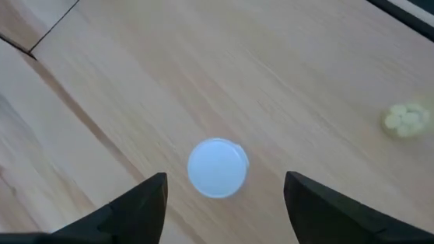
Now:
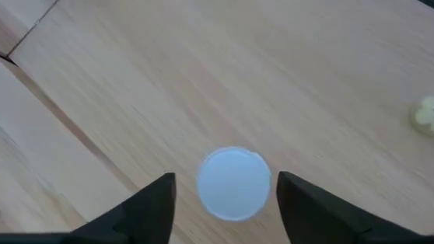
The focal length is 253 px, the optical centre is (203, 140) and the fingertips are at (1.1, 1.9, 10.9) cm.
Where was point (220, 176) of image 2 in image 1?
[207, 161]
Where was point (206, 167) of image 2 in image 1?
[196, 153]
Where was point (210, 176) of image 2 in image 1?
[199, 160]
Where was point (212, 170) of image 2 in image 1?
[201, 156]
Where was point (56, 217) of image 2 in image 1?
[66, 199]
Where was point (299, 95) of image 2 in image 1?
[284, 97]
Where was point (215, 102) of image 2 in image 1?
[210, 99]
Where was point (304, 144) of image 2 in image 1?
[286, 139]
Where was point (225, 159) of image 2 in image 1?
[211, 147]
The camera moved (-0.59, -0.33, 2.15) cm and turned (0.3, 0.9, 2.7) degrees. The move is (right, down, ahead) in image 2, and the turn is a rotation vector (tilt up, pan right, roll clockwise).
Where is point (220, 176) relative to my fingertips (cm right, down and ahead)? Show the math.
In image 1: (207, 161)
Lens distortion: small
Corrected for the turn = (207, 161) rotated by (-0.3, -0.9, -2.7) degrees = (204, 162)
Disparity in x = 204 − 220 = -16 px
Pixels from centre = 204 − 203 = 1 px
Depth = (focal length × move right − pixels from centre × move ahead) ÷ disparity = (253 × (-0.59) − 1 × 2.15) ÷ (-16) = (-149.27 − 2.15) ÷ (-16) = -151.42 ÷ (-16) = 9.5 cm
Right of the camera = (x − centre x) × depth ÷ focal length = (220 − 203) × 9.5 ÷ 253 = 0.6 cm
Down from the camera = (y − centre y) × depth ÷ focal length = (176 − 140) × 9.5 ÷ 253 = 1.4 cm
From the fingertips = (right, down, depth) − fingertips = (0.6, 1.4, 9.5) − (1.1, 1.9, 10.9) = (-0.5, -0.5, -1.4) cm
Would the fingertips close on that exact spot? yes
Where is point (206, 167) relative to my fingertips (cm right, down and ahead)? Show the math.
In image 1: (196, 153)
Lens distortion: small
Corrected for the turn = (196, 153) rotated by (-0.3, -0.9, -2.7) degrees = (193, 155)
Disparity in x = 193 − 206 = -13 px
Pixels from centre = 193 − 203 = -10 px
Depth = (focal length × move right − pixels from centre × move ahead) ÷ disparity = (253 × (-0.59) − (-10) × 2.15) ÷ (-13) = (-149.27 − (-21.5)) ÷ (-13) = -127.77 ÷ (-13) = 9.8 cm
Right of the camera = (x − centre x) × depth ÷ focal length = (206 − 203) × 9.8 ÷ 253 = 0.1 cm
Down from the camera = (y − centre y) × depth ÷ focal length = (167 − 140) × 9.8 ÷ 253 = 1.0 cm
From the fingertips = (right, down, depth) − fingertips = (0.1, 1.0, 9.8) − (1.1, 1.9, 10.9) = (-1.0, -0.9, -1.1) cm
Would the fingertips close on that exact spot? maybe
